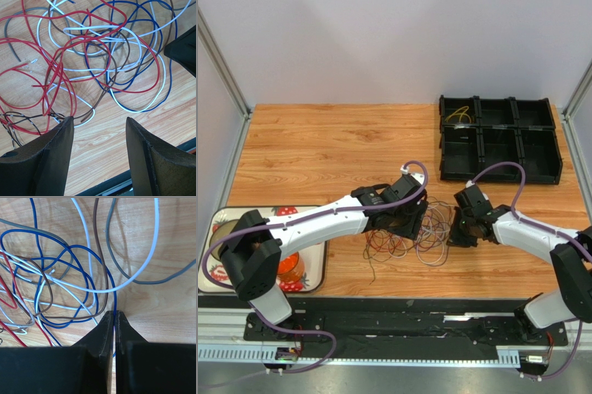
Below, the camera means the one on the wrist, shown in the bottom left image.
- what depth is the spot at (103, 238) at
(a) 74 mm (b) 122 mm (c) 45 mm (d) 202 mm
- b
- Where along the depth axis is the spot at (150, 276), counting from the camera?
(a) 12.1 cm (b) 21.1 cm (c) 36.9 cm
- a
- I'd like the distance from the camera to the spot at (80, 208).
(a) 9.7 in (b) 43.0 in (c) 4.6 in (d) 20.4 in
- c
